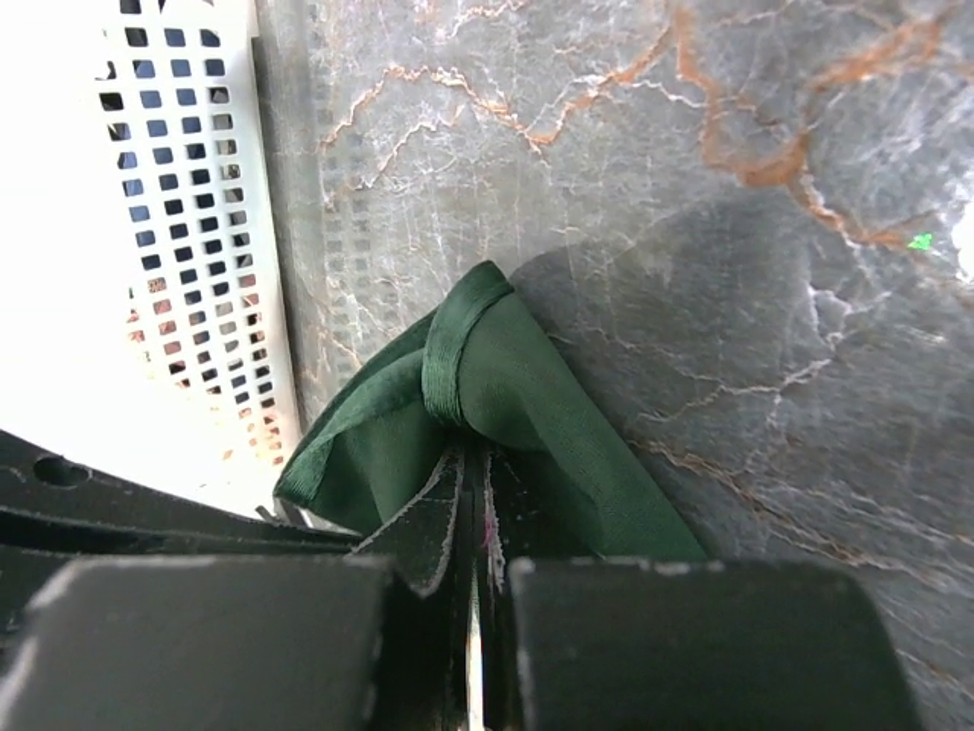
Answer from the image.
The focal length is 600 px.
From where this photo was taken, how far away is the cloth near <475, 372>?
12.4 cm
